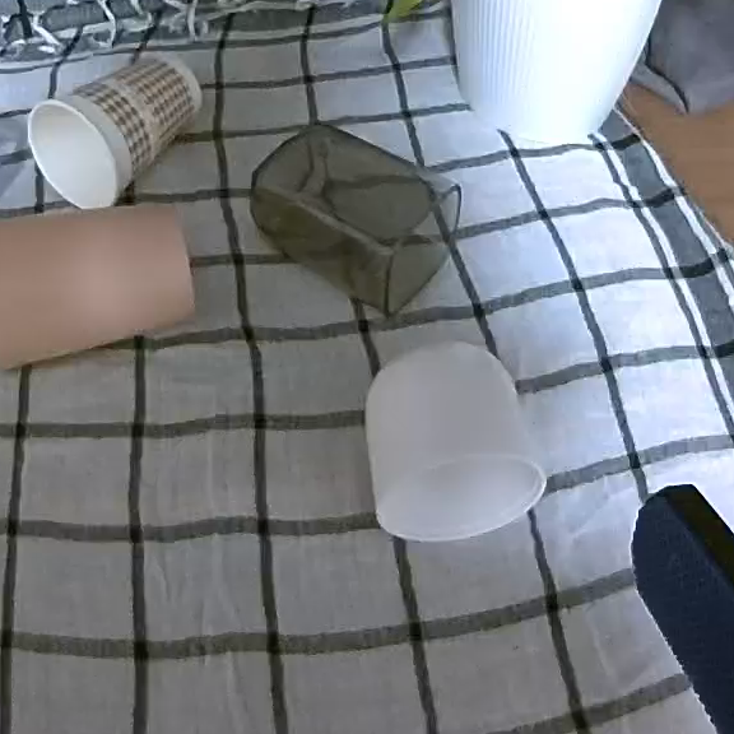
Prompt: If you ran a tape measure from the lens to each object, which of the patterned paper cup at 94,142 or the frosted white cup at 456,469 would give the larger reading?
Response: The patterned paper cup.

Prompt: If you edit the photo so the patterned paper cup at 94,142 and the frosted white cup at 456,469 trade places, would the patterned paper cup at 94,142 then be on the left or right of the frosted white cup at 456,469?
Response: Right.

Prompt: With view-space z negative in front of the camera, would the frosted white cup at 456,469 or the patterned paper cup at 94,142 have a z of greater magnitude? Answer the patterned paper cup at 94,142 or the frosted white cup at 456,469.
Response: The patterned paper cup.

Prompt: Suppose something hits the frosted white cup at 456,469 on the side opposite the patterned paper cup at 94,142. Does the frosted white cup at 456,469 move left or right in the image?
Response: Left.

